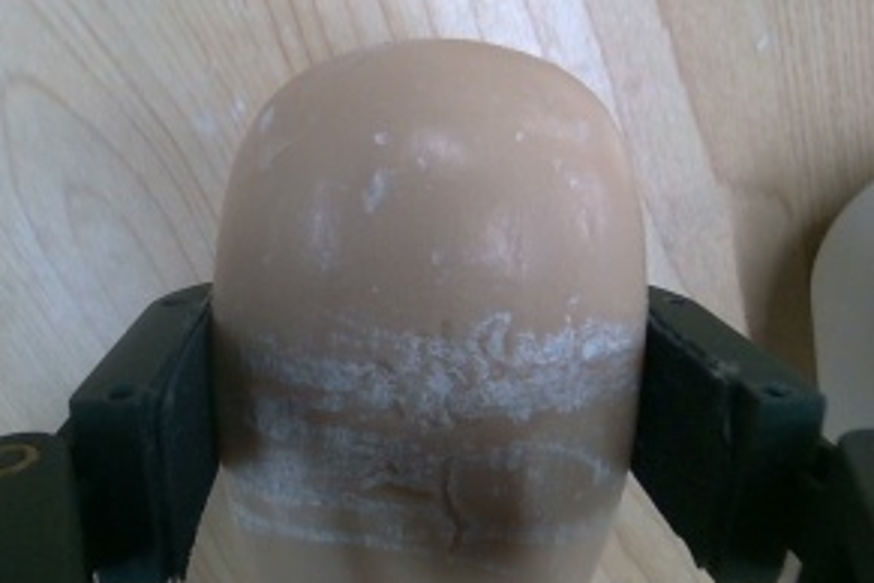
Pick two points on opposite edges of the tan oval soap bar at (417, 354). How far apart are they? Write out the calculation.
Real span ≈ 5.4 cm
Edge pixels: (217, 354), (641, 354)
Apparent span = 641 - 217 = 424 px
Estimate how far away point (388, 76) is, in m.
0.073
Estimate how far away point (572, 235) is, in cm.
7.3
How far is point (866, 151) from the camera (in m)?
0.129
